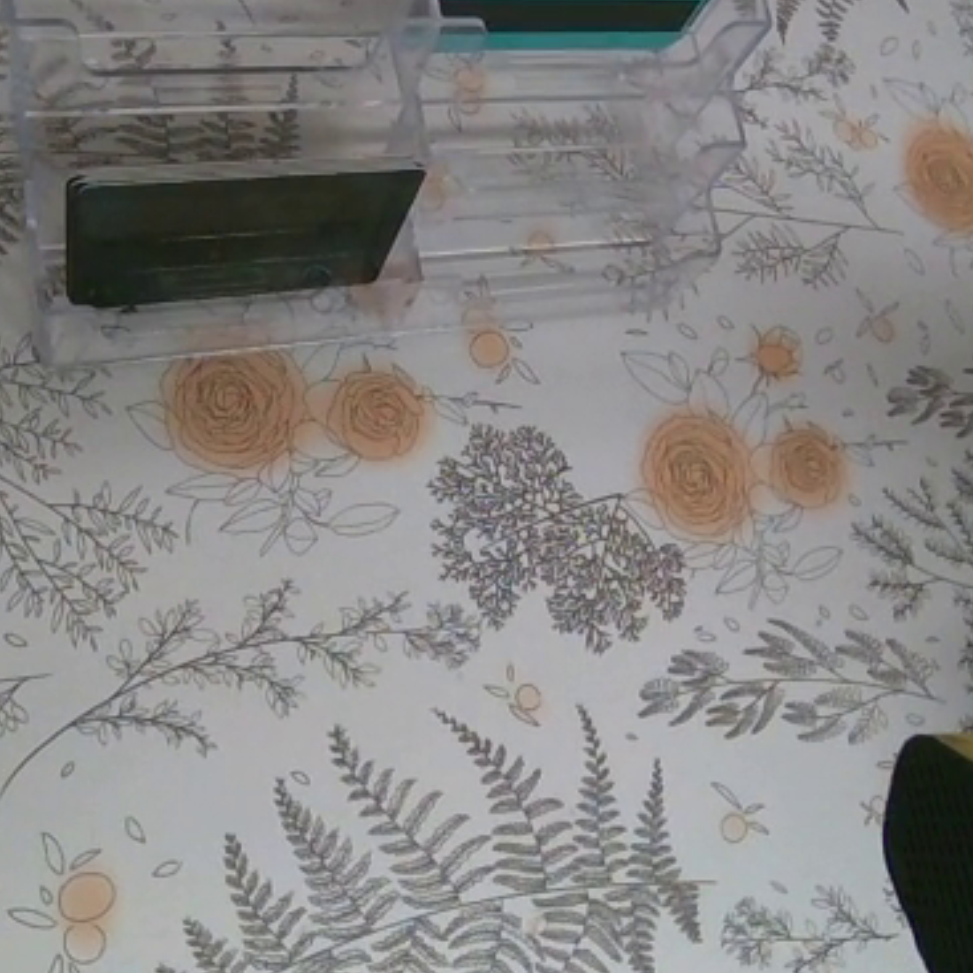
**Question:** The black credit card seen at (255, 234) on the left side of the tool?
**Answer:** yep

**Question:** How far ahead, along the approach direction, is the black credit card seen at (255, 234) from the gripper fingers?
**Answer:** 7.4in

